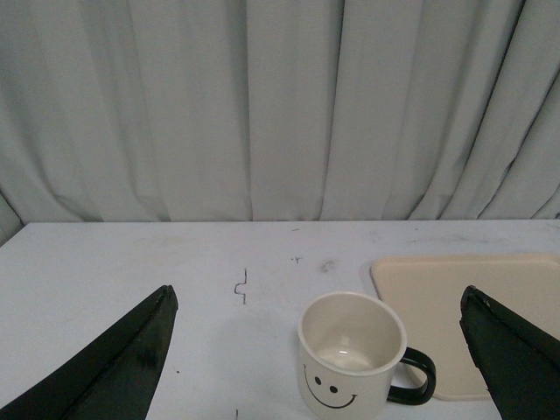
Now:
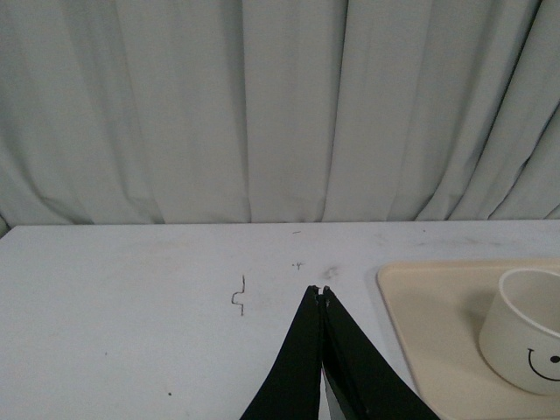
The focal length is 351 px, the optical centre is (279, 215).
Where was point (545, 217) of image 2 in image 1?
[531, 217]
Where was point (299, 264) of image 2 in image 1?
[298, 259]
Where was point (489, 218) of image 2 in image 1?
[478, 217]
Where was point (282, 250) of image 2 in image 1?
[281, 246]
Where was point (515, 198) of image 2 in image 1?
[502, 198]
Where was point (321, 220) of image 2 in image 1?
[319, 218]
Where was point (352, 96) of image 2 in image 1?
[347, 101]
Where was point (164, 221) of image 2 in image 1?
[171, 219]
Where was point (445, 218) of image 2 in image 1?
[437, 217]
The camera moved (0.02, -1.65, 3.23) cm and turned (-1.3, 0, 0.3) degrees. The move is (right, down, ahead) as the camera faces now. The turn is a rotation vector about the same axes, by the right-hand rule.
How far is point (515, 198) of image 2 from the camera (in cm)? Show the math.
Match in image 1: (502, 198)
Lens distortion: small
With the camera's turn undone = (502, 198) rotated by (1.3, 0, -0.3) degrees = (502, 189)
Parallax in x = 502 - 515 = -13 px
Pixels from centre = 502 - 279 = 223 px
Depth = (focal length × move right - pixels from centre × move ahead) / parallax = (351 × 0.02 - 223 × 3.23) / (-13) = (7.02 - 720.29) / (-13) = -713.27 / (-13) = 54.9 cm
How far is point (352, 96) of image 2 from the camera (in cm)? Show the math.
Match in image 1: (347, 101)
Lens distortion: small
With the camera's turn undone = (347, 101) rotated by (1.3, 0, -0.3) degrees = (347, 92)
Parallax in x = 347 - 352 = -5 px, too small to triangulate
Depth ≈ 44.0 cm
